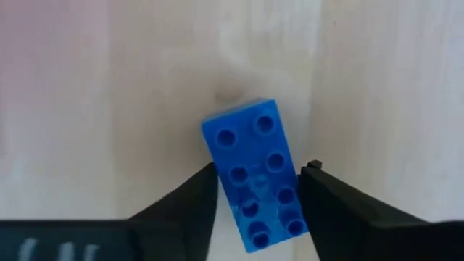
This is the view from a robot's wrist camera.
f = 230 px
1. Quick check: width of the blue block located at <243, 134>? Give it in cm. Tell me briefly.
Width-wise, the blue block located at <243, 134> comes in at 3.0 cm.
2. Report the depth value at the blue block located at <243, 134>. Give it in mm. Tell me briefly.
The distance from the camera to the blue block located at <243, 134> is 92 mm.
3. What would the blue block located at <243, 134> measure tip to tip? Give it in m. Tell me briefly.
In real life, the blue block located at <243, 134> is about 0.060 m long.
